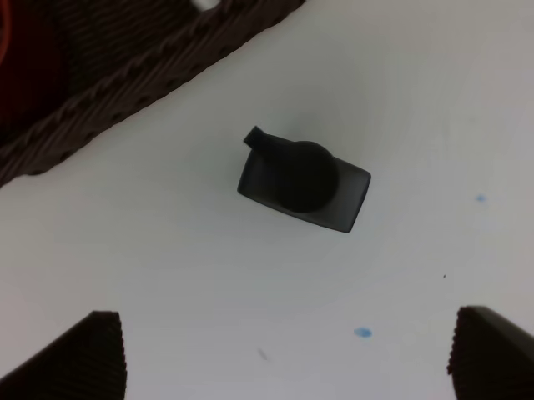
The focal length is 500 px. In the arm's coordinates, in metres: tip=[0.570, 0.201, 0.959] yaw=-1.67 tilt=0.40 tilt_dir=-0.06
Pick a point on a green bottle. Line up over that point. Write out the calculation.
Green bottle: at (302, 177)
Going straight down, the gripper lands at: (281, 246)
Offset right in the image ≈ 0.009 m
Offset up in the image ≈ 0.040 m
Image right, in the arm's axes = (cos(yaw), sin(yaw)) = (cos(-1.67), sin(-1.67)) = (-0.099, -0.995)
Image up, in the arm's axes = (-sin(yaw), cos(yaw)) = (0.995, -0.099)
Move = offset right × image right + offset up × image up = 0.009 × (-0.099, -0.995) + 0.040 × (0.995, -0.099) = (0.039, -0.013) m
Goal = tip + move = (0.570, 0.201) + (0.039, -0.013) = (0.609, 0.188) m
Distance to move = √(0.039² + (-0.013)²) = 0.041 m
Lined up to begin with (within 0.02 m)? 0.041 ≥ 0.02, so no
